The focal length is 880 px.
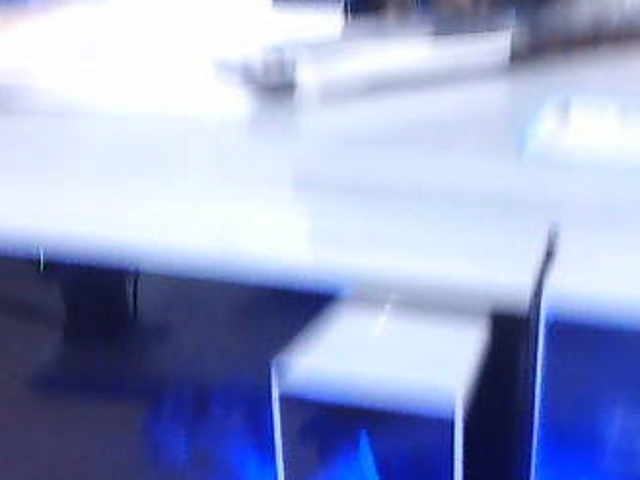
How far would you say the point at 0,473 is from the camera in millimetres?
251

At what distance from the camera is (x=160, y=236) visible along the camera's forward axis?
0.705ft

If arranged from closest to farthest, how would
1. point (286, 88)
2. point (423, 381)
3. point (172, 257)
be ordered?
point (423, 381), point (172, 257), point (286, 88)

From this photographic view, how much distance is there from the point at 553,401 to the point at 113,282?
10.5 centimetres

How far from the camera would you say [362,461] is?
6.43 inches

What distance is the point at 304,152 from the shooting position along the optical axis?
10.62 inches

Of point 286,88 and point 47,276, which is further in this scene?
point 286,88

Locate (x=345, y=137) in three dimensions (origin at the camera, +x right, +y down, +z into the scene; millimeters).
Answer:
(8, -33, 284)

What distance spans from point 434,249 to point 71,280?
0.087 m

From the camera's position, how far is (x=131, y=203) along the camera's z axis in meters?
0.237

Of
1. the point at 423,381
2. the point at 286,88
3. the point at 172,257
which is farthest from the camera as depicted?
the point at 286,88

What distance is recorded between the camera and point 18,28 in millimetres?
476

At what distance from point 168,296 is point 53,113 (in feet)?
0.449

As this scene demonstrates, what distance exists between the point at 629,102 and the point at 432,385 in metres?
0.196

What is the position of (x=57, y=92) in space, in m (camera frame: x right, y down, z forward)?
(-0.095, -0.054, 0.340)

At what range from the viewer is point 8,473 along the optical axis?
0.250 metres

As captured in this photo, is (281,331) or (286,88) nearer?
(281,331)

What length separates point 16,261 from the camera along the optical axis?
0.729 ft

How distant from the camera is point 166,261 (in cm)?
20.8

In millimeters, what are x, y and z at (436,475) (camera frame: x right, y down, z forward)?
(21, 43, 159)

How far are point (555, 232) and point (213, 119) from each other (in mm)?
144

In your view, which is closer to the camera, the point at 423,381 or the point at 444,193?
the point at 423,381

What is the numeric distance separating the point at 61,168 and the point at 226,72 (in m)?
0.107
